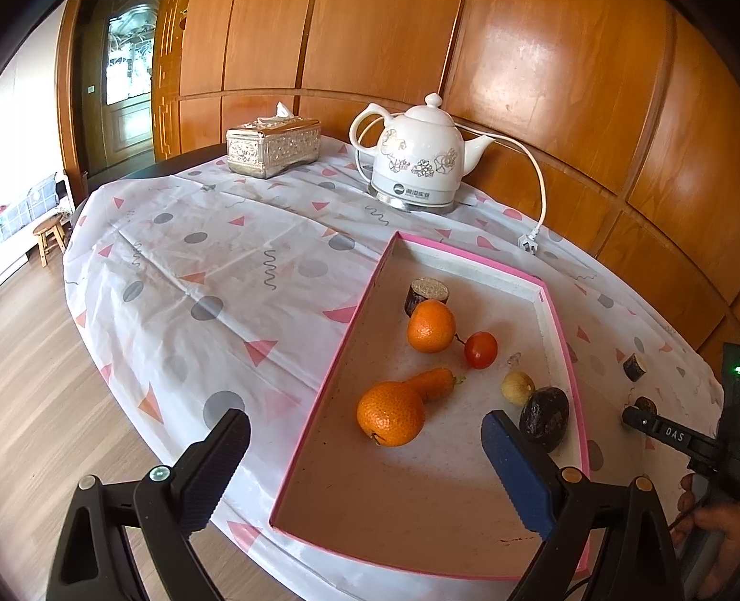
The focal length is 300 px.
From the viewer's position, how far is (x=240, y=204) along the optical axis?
15.58 inches

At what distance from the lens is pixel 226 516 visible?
13.3 cm

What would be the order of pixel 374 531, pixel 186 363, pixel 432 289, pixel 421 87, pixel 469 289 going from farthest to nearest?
pixel 421 87, pixel 469 289, pixel 432 289, pixel 186 363, pixel 374 531

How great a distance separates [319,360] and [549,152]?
0.521 metres

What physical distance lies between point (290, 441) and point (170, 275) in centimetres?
21.7

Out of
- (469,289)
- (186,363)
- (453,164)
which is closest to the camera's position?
(186,363)

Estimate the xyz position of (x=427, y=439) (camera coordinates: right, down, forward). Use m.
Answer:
(0.038, 0.090, 0.173)

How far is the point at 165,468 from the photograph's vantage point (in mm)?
59

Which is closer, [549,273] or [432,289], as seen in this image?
[432,289]

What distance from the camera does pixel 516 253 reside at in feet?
1.229

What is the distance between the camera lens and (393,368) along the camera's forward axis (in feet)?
0.703

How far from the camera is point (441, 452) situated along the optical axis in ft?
0.550

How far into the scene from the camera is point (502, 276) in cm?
31.5

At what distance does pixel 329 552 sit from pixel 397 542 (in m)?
0.049

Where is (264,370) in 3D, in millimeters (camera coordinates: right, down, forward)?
(-75, 49, 196)

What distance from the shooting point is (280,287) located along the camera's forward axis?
10.53 inches

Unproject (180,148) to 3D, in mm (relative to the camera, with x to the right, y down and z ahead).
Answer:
(-853, -722, 1010)

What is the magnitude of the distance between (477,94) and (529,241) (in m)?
0.301

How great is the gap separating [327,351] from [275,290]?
85 millimetres

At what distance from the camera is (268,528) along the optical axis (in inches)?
5.18

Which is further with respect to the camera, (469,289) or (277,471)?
(469,289)

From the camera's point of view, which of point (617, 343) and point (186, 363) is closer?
point (186, 363)

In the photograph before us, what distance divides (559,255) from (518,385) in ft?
1.242
